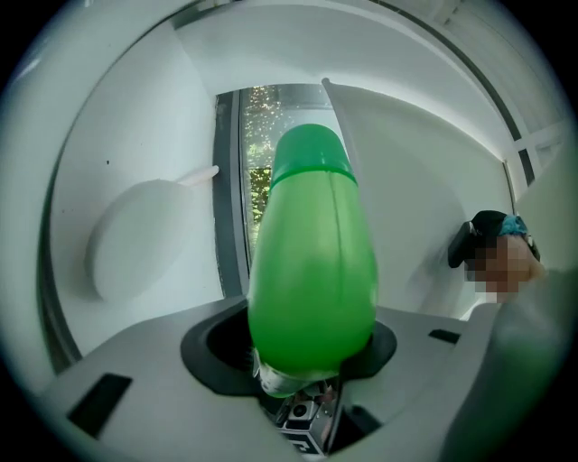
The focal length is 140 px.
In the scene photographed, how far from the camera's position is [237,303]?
83 mm

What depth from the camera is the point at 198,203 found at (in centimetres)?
25.6

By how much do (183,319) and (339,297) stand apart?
8.5 centimetres

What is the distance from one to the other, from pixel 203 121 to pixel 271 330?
41.9 cm

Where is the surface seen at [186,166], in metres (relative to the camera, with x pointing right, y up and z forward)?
(-0.199, 0.122, 0.212)

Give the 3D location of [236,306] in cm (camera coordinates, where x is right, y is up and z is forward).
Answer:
(-3.5, -5.1, 7.9)

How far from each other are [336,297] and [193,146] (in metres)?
0.349

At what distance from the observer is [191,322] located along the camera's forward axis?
0.188ft

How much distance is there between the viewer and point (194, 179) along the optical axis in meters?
0.236

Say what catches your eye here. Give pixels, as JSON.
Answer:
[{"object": "bottle", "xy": [312, 262]}]

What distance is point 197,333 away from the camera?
0.051 m

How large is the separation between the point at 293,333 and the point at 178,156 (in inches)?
11.87

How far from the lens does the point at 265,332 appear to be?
6.3 cm

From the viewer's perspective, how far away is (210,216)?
0.989 ft

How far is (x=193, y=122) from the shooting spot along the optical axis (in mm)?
212
